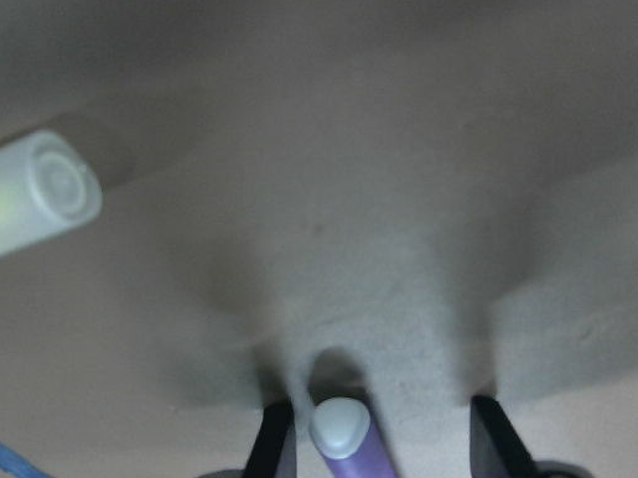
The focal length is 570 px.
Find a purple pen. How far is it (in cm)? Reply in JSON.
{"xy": [343, 431], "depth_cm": 13.8}
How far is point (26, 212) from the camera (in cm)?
8.5
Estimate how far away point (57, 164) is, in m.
0.09
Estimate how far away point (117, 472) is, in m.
0.17
